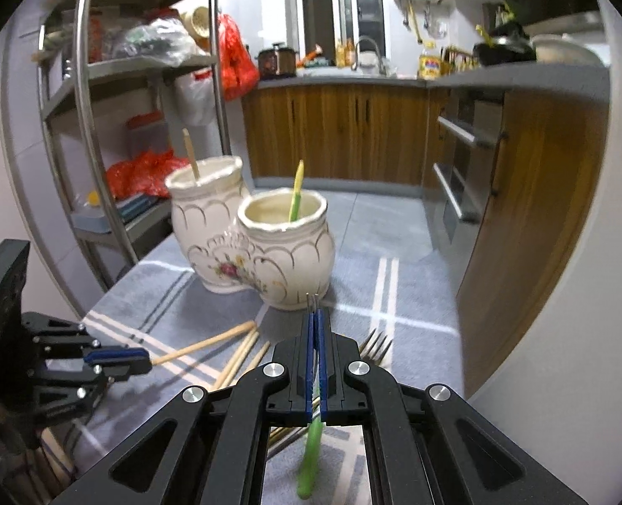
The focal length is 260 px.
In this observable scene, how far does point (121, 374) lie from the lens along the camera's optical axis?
0.142m

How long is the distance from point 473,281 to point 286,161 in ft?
4.794

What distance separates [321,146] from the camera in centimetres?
158.2

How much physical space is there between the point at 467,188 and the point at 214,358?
0.768 m

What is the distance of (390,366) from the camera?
7.72 inches

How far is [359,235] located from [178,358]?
1.175 meters

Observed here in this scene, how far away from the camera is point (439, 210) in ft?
3.392

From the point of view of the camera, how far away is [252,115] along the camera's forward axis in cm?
156.2

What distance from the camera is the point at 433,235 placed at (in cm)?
115.0

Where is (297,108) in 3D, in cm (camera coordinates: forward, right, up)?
(146.9, -8.9, 90.9)

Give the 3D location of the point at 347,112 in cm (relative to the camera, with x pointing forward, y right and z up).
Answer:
(141.0, 21.6, 85.0)

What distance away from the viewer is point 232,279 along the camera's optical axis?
267 millimetres

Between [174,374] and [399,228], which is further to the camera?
[399,228]

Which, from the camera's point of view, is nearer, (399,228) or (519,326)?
(519,326)

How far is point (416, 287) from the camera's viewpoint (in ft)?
0.884

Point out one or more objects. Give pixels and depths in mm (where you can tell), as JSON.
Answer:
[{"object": "cream ceramic double-pot holder", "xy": [253, 246], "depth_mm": 219}, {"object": "yellow-green utensil", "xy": [296, 191], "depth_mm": 254}, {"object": "wooden kitchen counter", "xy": [337, 132], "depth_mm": 1503}, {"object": "wooden chopstick", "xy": [191, 153]}, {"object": "metal shelf rack", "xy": [85, 102]}]

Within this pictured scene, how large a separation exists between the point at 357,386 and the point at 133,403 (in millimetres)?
220

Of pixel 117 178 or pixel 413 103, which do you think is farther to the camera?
pixel 413 103
